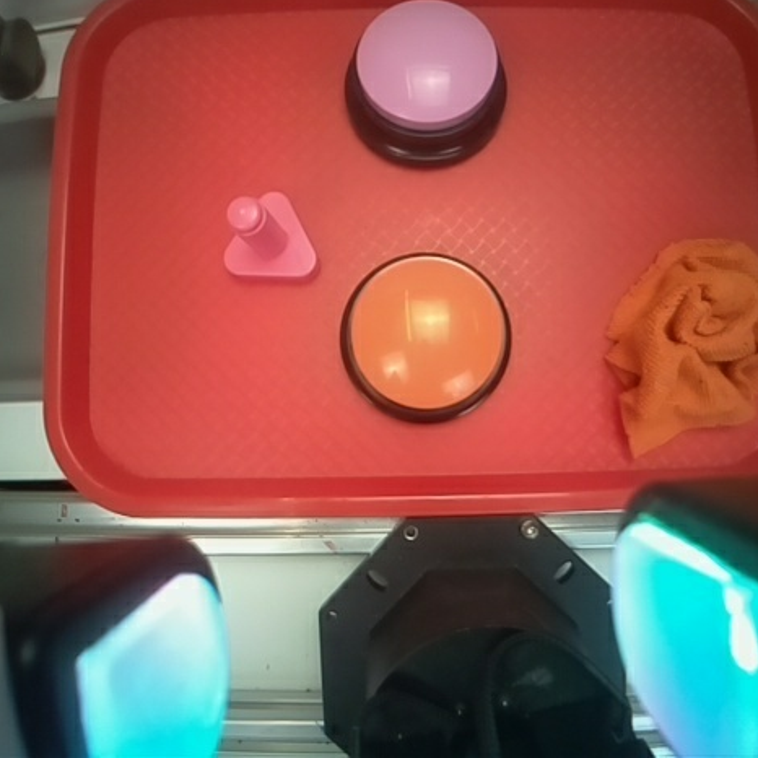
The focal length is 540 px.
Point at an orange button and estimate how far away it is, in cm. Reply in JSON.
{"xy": [425, 337], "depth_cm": 24.3}
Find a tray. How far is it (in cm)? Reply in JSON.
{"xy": [95, 448], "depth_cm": 26.6}
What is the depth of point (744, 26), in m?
0.279
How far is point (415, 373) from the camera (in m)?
0.243
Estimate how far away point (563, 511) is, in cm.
26.3
